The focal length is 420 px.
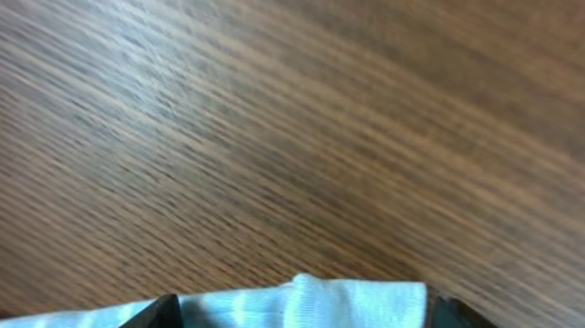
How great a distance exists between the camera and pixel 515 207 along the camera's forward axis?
10.1 cm

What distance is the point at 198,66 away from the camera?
0.114 meters

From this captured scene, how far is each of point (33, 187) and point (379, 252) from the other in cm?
9.6

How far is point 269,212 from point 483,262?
5.5 cm

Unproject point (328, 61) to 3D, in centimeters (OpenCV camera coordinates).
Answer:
(0.9, -2.7, 10.9)

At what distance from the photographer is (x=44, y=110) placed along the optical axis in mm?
120

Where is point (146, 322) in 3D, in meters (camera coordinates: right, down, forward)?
(-0.027, 0.029, 0.078)

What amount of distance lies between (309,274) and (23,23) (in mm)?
106

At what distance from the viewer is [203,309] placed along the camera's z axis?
0.109 m

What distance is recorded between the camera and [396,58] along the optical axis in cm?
10.7

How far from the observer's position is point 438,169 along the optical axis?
0.104 m

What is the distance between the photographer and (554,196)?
0.328ft

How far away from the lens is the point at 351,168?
0.107 meters

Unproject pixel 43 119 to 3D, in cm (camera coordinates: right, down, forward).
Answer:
(-6.9, -1.2, 12.0)

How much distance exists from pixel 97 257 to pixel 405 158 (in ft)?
0.282

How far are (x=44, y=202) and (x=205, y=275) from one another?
0.049 meters

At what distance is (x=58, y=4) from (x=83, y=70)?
2.0 centimetres

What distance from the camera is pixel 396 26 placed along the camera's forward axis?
107mm
